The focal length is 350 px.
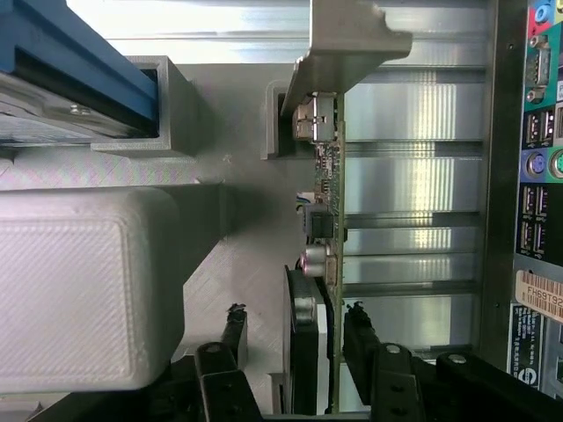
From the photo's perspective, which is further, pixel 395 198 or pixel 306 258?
pixel 395 198

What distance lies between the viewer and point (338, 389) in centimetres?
11.6

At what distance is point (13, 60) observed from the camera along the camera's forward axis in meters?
0.066

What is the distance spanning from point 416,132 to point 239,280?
0.416 ft

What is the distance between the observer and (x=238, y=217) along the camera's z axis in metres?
0.187

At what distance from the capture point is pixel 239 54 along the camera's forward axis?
18.3 cm

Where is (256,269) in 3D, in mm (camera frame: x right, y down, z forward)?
(-13, 30, 190)

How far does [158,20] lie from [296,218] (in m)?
0.127

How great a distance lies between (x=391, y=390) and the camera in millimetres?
82

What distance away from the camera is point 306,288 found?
12.5 cm

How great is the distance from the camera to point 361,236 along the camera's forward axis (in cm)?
19.5

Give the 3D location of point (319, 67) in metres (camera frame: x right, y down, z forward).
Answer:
(0.008, -0.032, 0.074)

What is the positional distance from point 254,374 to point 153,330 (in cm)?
16.5

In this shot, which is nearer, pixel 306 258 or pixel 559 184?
pixel 306 258

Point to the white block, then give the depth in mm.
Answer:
[79, 290], 45 mm

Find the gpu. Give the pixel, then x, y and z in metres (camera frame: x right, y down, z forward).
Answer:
(330, 176), at (0.016, -0.013, 0.114)

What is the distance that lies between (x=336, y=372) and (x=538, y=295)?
0.118 metres

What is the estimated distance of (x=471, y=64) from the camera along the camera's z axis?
0.608 ft
